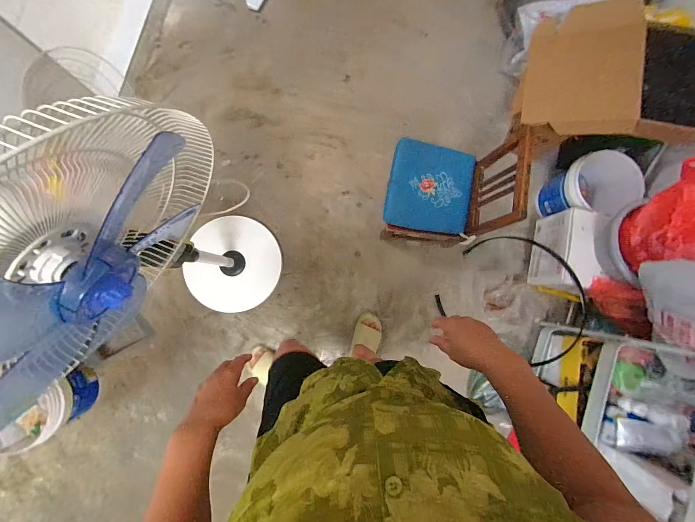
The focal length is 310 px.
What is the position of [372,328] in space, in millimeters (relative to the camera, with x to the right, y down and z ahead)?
(100, 275, 1256)

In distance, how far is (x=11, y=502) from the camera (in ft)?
3.759

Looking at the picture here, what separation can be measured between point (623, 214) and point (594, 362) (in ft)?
1.508

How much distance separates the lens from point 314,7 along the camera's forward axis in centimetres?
139.5

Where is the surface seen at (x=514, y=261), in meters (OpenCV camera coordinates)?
(0.715, 0.003, 1.319)

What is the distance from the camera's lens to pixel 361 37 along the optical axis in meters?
1.402

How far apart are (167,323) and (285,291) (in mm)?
476

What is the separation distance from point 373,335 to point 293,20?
1421 millimetres

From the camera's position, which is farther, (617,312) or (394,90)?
(394,90)

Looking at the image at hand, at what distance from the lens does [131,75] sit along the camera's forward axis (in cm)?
126.4

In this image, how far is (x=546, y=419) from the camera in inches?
15.04

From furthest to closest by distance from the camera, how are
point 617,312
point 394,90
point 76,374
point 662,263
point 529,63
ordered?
1. point 394,90
2. point 529,63
3. point 76,374
4. point 617,312
5. point 662,263

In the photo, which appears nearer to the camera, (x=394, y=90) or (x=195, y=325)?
(x=195, y=325)

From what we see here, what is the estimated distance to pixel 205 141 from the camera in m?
0.405

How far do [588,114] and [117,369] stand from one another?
78.61 inches

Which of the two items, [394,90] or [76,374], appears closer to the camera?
[76,374]

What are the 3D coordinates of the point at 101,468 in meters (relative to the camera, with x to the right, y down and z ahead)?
(-0.927, 0.781, 1.164)

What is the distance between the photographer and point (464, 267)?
51.23 inches

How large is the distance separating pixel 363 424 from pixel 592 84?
4.658 ft

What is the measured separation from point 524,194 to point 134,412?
153.7 cm

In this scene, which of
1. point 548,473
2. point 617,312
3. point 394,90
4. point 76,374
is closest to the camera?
point 548,473

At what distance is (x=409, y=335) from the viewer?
127.0cm

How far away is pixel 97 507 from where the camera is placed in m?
1.147
